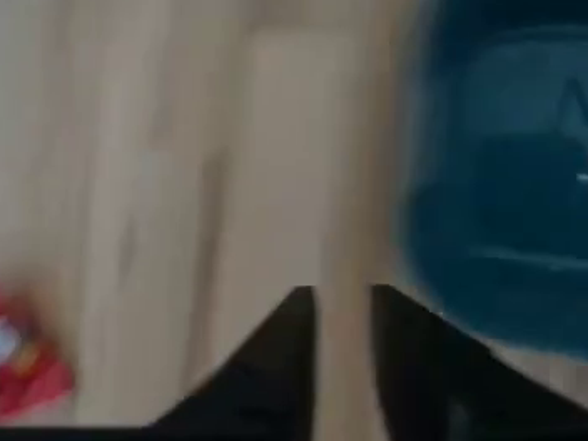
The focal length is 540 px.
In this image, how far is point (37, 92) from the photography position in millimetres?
257

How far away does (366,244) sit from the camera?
213 millimetres

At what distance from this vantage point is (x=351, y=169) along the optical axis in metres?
0.212

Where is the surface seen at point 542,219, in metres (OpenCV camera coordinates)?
(0.087, 0.000, 0.191)

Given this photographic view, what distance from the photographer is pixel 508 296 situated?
0.553ft

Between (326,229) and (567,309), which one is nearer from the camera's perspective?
(567,309)

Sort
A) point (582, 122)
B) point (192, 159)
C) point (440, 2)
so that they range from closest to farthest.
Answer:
point (440, 2), point (582, 122), point (192, 159)

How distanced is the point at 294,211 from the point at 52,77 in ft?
0.445

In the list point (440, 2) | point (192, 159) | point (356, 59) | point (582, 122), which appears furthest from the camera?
point (192, 159)

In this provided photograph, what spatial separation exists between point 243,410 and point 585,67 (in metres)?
0.176

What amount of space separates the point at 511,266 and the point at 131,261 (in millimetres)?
162

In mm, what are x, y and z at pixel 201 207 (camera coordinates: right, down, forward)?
(-40, -5, 235)

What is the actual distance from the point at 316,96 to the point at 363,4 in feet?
0.126

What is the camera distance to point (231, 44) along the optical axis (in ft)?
0.734

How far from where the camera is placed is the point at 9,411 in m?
0.268

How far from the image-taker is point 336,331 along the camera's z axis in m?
0.220

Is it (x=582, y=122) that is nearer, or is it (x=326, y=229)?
(x=582, y=122)

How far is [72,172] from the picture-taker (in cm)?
25.5

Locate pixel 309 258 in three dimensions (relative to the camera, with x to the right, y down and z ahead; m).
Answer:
(0.006, 0.015, 0.221)

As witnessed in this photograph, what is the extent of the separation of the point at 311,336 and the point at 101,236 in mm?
194

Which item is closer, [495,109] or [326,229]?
[495,109]

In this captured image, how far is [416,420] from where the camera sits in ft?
0.251
